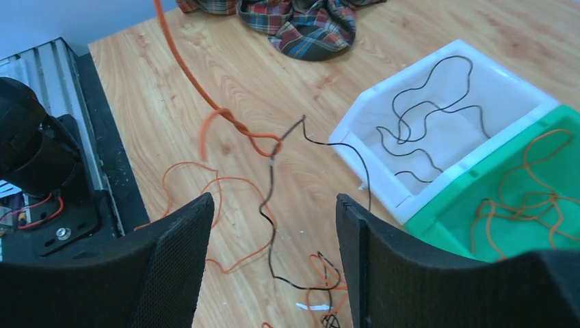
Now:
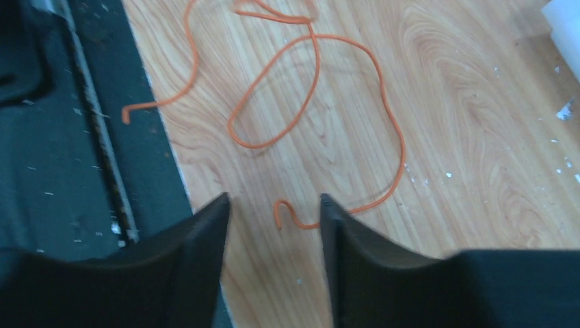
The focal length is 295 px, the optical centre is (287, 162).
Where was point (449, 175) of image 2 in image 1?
[302, 232]
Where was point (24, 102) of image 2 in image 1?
[89, 235]
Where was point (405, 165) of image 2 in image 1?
[277, 230]
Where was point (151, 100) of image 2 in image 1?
[148, 222]
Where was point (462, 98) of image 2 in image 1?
[306, 190]
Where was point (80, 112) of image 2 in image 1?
[114, 235]
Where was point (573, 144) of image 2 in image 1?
[369, 202]
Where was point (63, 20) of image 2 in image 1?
[107, 191]
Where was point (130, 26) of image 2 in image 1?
[138, 188]
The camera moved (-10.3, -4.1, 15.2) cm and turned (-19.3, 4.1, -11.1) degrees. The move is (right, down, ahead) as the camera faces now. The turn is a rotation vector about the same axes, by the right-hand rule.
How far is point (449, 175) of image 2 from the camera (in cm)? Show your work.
Match in image 1: (302, 232)
Lens distortion: small
Without the rotation = (302, 232) rotated by (19.3, -4.1, 11.1) degrees = (277, 131)
Parallax in x = 277 - 449 = -172 px
Pixels from centre = 277 - 287 = -10 px
Depth = (focal length · move right - pixels from centre · move ahead) / parallax = (295 · (-10.3) - (-10) · 15.2) / (-172) = (-3038.5 - (-152)) / (-172) = -2886.5 / (-172) = 16.8 cm
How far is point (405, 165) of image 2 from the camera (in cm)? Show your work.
Match in image 1: (277, 230)
Lens distortion: small
Without the rotation = (277, 230) rotated by (19.3, -4.1, 11.1) degrees = (253, 125)
Parallax in x = 253 - 405 = -152 px
Pixels from centre = 253 - 287 = -34 px
Depth = (focal length · move right - pixels from centre · move ahead) / parallax = (295 · (-10.3) - (-34) · 15.2) / (-152) = (-3038.5 - (-516.8)) / (-152) = -2521.7 / (-152) = 16.6 cm
